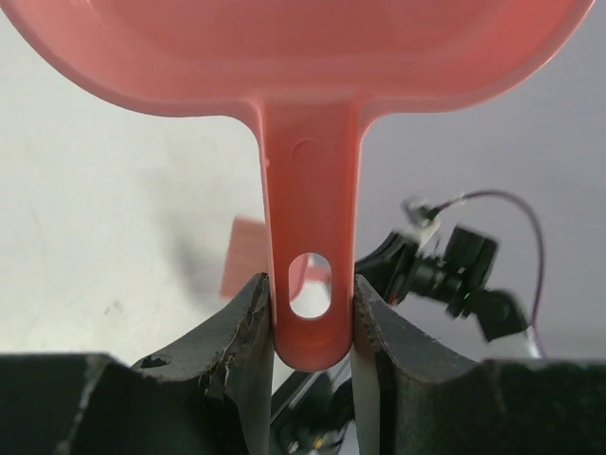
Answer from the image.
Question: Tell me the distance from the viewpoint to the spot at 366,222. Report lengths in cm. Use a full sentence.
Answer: The z-distance from the camera to the spot at 366,222 is 89.7 centimetres.

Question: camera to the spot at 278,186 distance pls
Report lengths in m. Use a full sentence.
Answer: In this image, the depth of the spot at 278,186 is roughly 0.112 metres.

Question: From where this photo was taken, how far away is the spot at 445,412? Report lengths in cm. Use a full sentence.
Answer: From where the picture was taken, the spot at 445,412 is about 4.1 centimetres away.

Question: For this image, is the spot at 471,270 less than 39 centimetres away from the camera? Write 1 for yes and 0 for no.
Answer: 0

